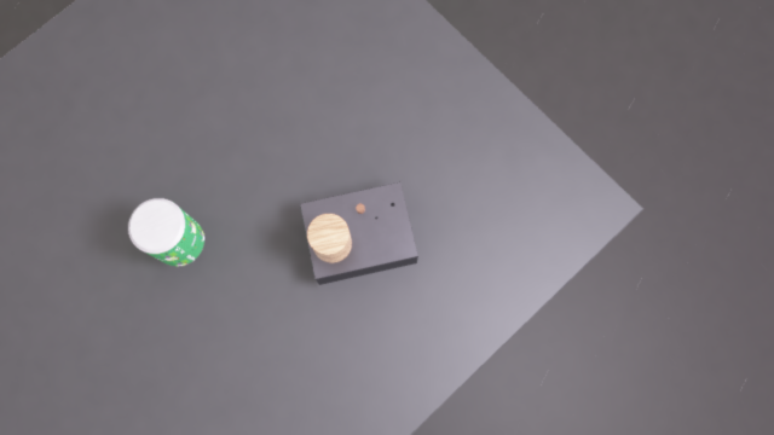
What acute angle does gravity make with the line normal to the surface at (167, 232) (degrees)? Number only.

0

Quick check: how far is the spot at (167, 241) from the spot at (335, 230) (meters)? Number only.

0.220

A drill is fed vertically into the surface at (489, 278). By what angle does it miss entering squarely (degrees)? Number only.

0

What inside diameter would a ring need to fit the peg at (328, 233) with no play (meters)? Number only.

0.053

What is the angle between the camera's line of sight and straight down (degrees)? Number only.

13

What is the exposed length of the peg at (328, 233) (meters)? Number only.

0.064

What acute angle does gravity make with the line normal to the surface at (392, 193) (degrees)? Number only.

0

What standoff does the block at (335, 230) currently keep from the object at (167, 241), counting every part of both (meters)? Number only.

0.149

